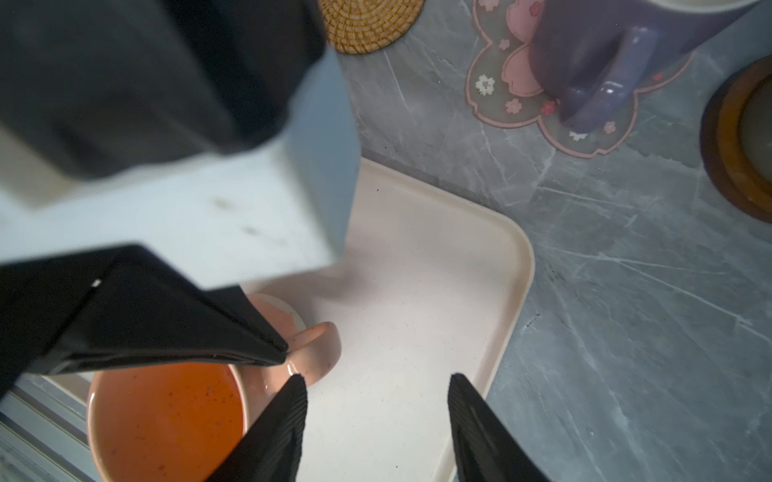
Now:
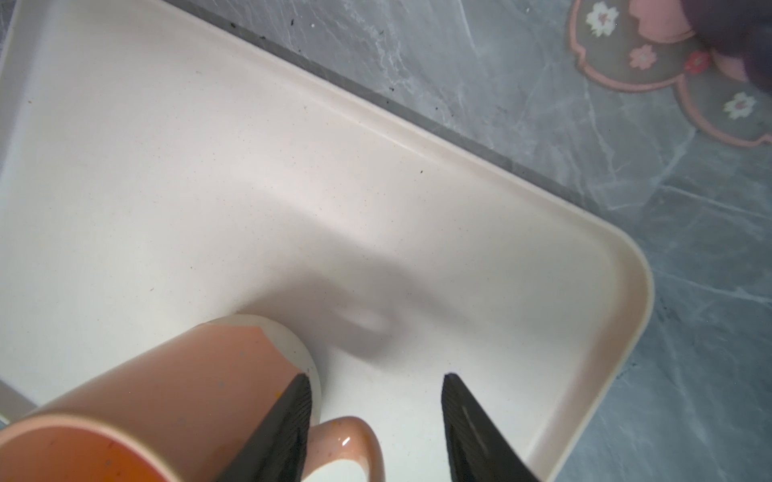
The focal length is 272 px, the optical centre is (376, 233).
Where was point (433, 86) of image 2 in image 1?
[382, 134]
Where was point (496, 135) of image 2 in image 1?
[426, 162]
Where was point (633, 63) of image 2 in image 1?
[508, 110]
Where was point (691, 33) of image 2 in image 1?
[541, 90]
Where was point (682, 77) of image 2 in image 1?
[540, 117]
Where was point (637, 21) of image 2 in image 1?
[507, 84]
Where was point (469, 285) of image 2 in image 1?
[416, 266]
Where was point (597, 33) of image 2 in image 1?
[483, 93]
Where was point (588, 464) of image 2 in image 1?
[515, 395]
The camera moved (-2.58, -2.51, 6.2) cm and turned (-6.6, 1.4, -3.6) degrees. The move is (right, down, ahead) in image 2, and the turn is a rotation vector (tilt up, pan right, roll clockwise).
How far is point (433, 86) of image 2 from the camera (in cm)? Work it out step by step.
Same point in image 1: (382, 134)
Lens distortion: small, but non-square pixels can throw off triangulation
Depth by eye ≈ 14.7 cm
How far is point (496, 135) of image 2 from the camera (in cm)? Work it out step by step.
Same point in image 1: (426, 162)
Lens distortion: small
Corrected for the turn = (426, 162) rotated by (6.6, -1.4, 3.6) degrees = (426, 131)
Parallax in x = 426 - 496 = -70 px
Pixels from centre = 426 - 376 = 50 px
Depth = (focal length · move right - pixels from centre · move ahead) / parallax = (272 · (-2.58) - 50 · 6.2) / (-70) = (-701.76 - 310) / (-70) = -1011.76 / (-70) = 14.5 cm
